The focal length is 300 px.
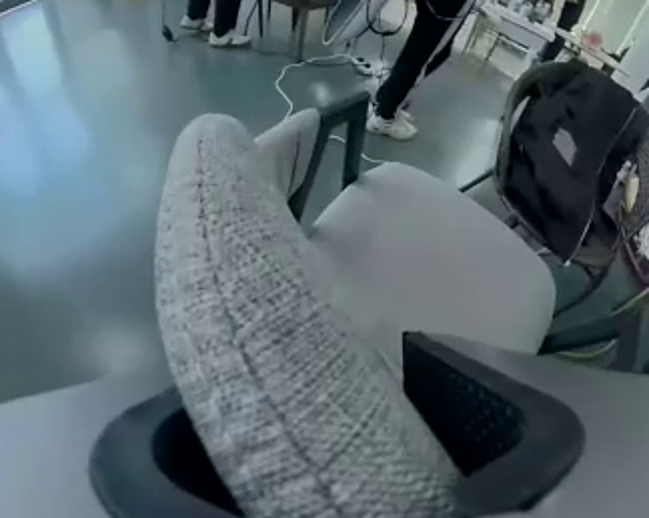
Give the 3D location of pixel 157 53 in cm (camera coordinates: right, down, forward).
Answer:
(-106.7, -122.2, 145.3)

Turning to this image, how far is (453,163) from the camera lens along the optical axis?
131.4 cm

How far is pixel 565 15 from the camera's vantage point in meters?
2.124

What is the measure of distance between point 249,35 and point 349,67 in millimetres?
775

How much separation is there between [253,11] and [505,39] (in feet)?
7.334

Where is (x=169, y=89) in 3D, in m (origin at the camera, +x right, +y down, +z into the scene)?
(-0.813, -0.835, 1.288)

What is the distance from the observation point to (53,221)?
0.862 metres

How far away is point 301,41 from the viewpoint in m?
1.529

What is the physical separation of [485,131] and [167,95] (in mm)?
1775

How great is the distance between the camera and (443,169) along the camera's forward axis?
1278 mm

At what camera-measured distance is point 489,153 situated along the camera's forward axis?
141.3 centimetres

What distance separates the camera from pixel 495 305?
18.43 inches

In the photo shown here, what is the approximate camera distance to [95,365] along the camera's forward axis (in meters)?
0.706

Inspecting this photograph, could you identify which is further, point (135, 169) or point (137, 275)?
point (135, 169)

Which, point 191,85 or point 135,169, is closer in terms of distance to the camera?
point 135,169

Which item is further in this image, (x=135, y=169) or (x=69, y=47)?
(x=69, y=47)

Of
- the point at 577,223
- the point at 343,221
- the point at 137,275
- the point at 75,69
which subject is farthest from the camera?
the point at 75,69

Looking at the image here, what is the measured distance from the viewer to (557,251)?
59.8cm

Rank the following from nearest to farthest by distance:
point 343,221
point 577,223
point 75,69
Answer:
point 343,221
point 577,223
point 75,69

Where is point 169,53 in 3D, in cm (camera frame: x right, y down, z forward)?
(-99.1, -122.7, 147.1)

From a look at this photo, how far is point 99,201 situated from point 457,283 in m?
1.136

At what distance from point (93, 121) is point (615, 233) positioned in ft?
6.631

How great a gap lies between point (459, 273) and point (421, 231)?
0.097 meters
